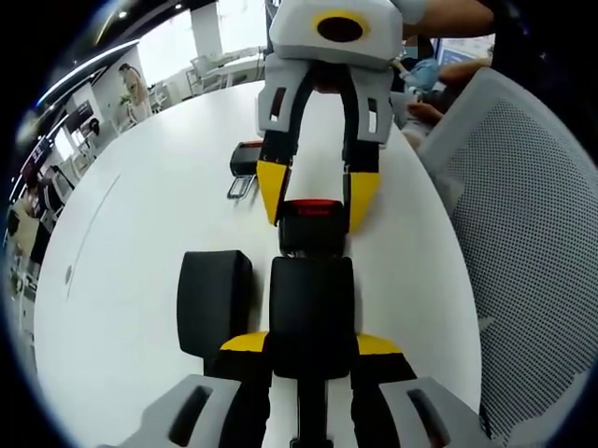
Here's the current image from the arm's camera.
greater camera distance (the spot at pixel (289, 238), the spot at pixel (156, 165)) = the spot at pixel (156, 165)
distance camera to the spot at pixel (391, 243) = 6.4 in
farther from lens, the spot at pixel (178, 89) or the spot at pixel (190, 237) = the spot at pixel (178, 89)
